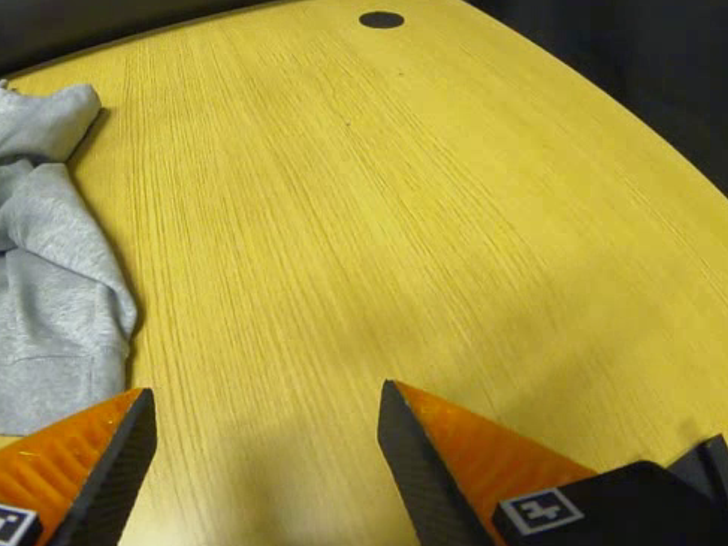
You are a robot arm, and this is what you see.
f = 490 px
Which sits further from the lens, the spot at [268, 255] or the spot at [301, 71]? Answer in JSON.
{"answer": "spot at [301, 71]"}
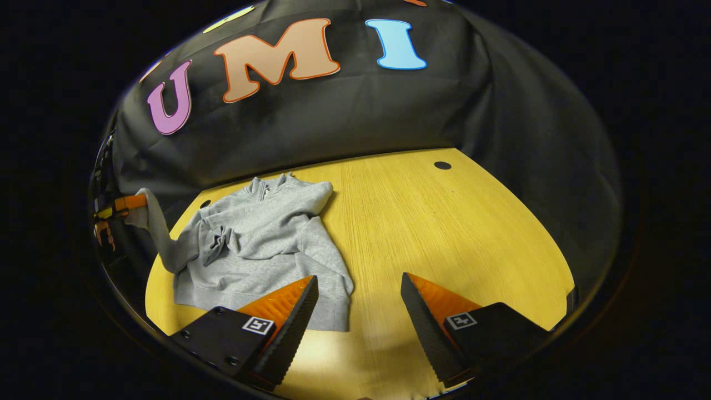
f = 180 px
Which sits further from the lens, the spot at [382, 285] or the spot at [411, 250]? Answer in JSON.
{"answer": "spot at [411, 250]"}
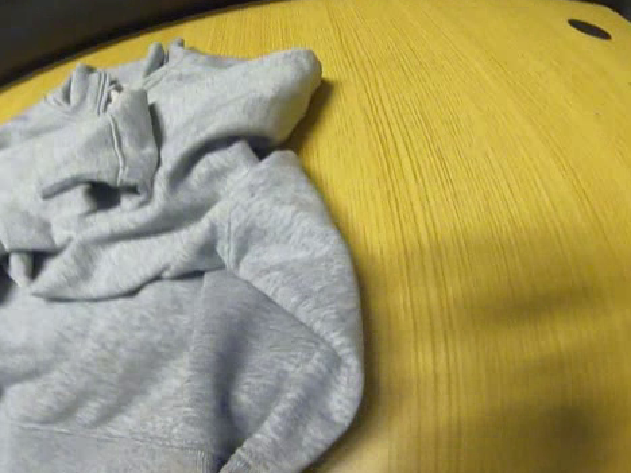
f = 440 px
Which sits further from the lens, the spot at [298, 140] or the spot at [179, 415]? Answer in JSON.
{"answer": "spot at [298, 140]"}
